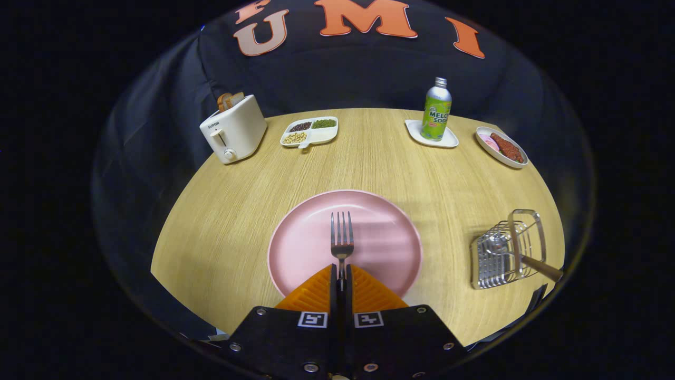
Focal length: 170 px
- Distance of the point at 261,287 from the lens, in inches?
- Depth: 7.7 in.
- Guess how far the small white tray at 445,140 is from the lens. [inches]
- About 14.9 in.
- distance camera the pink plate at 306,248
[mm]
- About 233 mm.
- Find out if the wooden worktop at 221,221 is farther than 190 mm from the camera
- Yes
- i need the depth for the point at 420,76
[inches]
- That's 17.5 in.
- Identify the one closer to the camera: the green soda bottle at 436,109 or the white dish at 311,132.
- Going with the green soda bottle.
